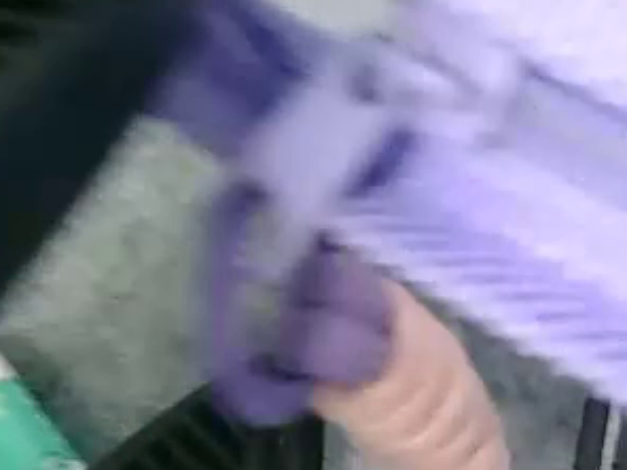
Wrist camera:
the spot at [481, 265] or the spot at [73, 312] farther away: The spot at [73, 312]
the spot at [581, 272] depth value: 7.9 centimeters
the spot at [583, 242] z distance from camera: 7.9 centimeters
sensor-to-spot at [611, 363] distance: 7.7 centimeters
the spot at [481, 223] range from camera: 8.2 centimeters
